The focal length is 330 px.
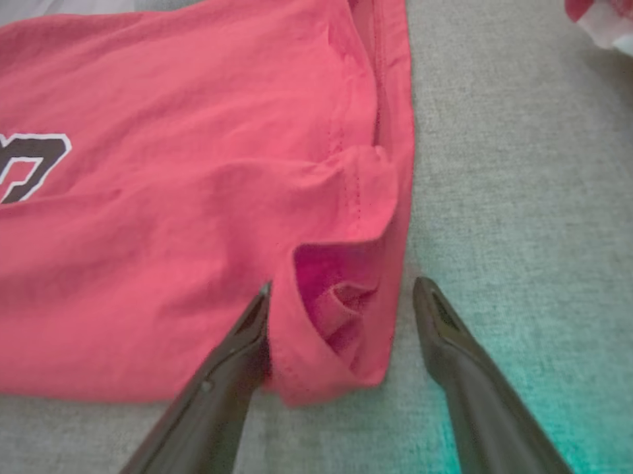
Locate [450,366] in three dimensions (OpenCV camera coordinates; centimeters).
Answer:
(3.1, 3.1, 7.2)

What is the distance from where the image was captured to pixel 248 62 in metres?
0.163

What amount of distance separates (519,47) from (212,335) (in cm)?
17.0

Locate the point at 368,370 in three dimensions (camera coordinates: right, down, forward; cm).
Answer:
(1.4, 3.7, 8.6)

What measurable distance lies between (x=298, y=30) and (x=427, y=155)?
0.101 m

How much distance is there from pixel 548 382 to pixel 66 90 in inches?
9.64

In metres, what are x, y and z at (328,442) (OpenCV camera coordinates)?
(0.003, 0.055, 0.082)

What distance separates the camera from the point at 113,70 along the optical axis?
0.598 ft

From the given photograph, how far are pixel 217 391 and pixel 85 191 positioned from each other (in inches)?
4.28

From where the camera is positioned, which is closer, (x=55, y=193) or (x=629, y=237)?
(x=629, y=237)

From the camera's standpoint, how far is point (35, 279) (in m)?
0.116

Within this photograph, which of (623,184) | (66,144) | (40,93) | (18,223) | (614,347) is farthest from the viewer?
(40,93)

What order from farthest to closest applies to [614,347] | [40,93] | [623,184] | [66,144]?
[40,93] → [66,144] → [623,184] → [614,347]

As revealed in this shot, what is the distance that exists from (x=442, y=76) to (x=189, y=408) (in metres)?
0.150

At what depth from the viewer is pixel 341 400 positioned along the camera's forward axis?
8.6 cm

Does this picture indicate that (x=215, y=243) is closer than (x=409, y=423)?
No

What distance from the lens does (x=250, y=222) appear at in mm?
110

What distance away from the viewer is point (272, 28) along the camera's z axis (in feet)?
0.566

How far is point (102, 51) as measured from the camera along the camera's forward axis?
0.647 feet

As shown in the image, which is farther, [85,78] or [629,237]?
[85,78]

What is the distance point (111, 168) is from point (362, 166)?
0.106 metres

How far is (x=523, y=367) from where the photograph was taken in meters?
0.080

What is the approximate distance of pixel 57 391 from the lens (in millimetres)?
103
